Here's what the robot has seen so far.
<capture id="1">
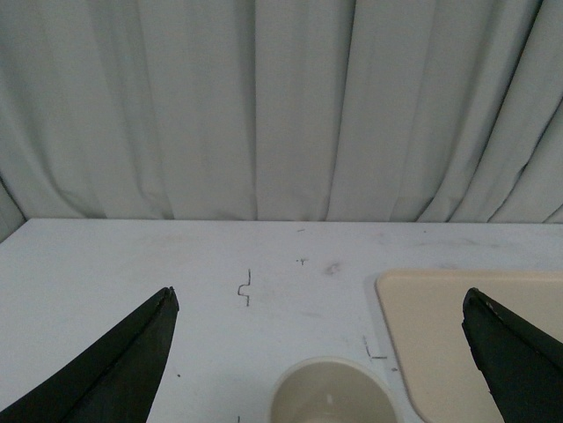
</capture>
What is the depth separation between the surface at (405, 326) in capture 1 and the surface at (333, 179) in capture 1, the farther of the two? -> The front-to-back separation from the surface at (405, 326) in capture 1 back to the surface at (333, 179) in capture 1 is 5.6 in.
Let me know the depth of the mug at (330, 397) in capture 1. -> Along the camera's viewing axis, the mug at (330, 397) in capture 1 is 11.7 in out.
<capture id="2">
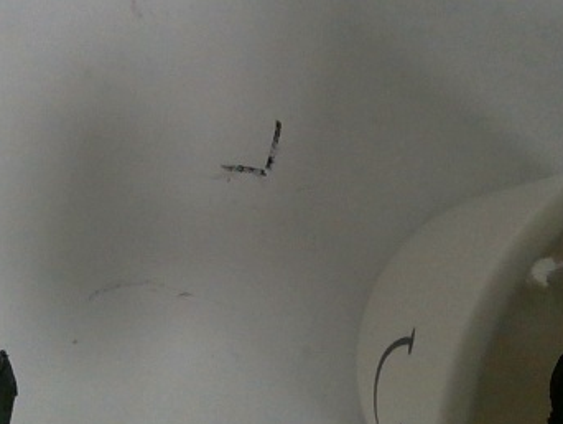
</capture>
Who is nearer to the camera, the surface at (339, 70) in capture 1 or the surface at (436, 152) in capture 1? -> Of the surface at (339, 70) in capture 1 and the surface at (436, 152) in capture 1, the shallower in depth is the surface at (339, 70) in capture 1.
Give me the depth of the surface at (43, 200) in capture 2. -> Judging by eye, the surface at (43, 200) in capture 2 is 6.5 in from the camera.
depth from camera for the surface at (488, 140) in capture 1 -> The distance between the lens and the surface at (488, 140) in capture 1 is 20.6 in.
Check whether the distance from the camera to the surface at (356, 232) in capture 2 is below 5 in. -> Nope.
